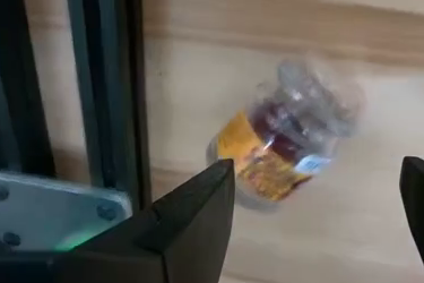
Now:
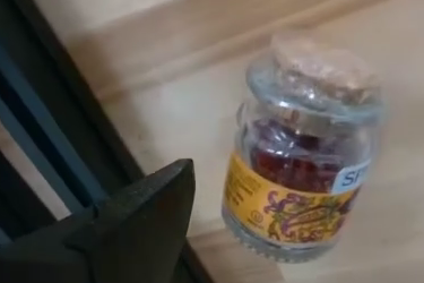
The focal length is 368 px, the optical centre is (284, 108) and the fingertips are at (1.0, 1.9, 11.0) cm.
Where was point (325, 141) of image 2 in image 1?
[308, 133]
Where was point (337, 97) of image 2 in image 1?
[331, 107]
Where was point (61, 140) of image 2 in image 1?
[110, 49]
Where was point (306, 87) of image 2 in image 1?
[316, 92]
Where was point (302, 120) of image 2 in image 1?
[302, 112]
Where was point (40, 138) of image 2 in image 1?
[93, 39]
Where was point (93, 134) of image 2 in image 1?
[130, 54]
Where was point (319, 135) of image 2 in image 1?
[307, 127]
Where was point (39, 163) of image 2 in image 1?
[79, 56]
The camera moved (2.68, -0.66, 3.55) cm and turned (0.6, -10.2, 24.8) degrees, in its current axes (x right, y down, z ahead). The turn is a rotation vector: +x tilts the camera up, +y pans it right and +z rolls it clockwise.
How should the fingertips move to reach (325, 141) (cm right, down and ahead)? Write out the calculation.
Match in image 1: (308, 133)
Lens distortion: small
Corrected for the turn = (308, 133) rotated by (-0.6, 10.2, -24.8) degrees = (383, 111)
Shift in x = 383 - 325 = 58 px
Pixels from centre = 383 - 284 = 99 px
Depth = (focal length × move right - pixels from centre × move ahead) / shift = (368 × 2.68 - 99 × 3.55) / 58 = (986.24 - 351.45) / 58 = 634.79 / 58 = 10.9 cm
Right of the camera = (x - centre x) × depth / focal length = (325 - 284) × 10.9 / 368 = 1.2 cm
Down from the camera = (y - centre y) × depth / focal length = (141 - 108) × 10.9 / 368 = 1.0 cm
From the fingertips = (right, down, depth) - fingertips = (1.2, 1.0, 10.9) - (1.0, 1.9, 11.0) = (0.2, -0.9, -0.1) cm
Would closing now pinch that exact spot? yes
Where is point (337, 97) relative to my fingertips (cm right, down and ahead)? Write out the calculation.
Match in image 1: (331, 107)
Lens distortion: small
Corrected for the turn = (331, 107) rotated by (-0.6, 10.2, -24.8) degrees = (394, 76)
Shift in x = 394 - 337 = 57 px
Pixels from centre = 394 - 284 = 110 px
Depth = (focal length × move right - pixels from centre × move ahead) / shift = (368 × 2.68 - 110 × 3.55) / 57 = (986.24 - 390.5) / 57 = 595.74 / 57 = 10.5 cm
Right of the camera = (x - centre x) × depth / focal length = (337 - 284) × 10.5 / 368 = 1.5 cm
Down from the camera = (y - centre y) × depth / focal length = (97 - 108) × 10.5 / 368 = -0.3 cm
From the fingertips = (right, down, depth) - fingertips = (1.5, -0.3, 10.5) - (1.0, 1.9, 11.0) = (0.5, -2.2, -0.5) cm
Would closing now pinch that exact spot? no
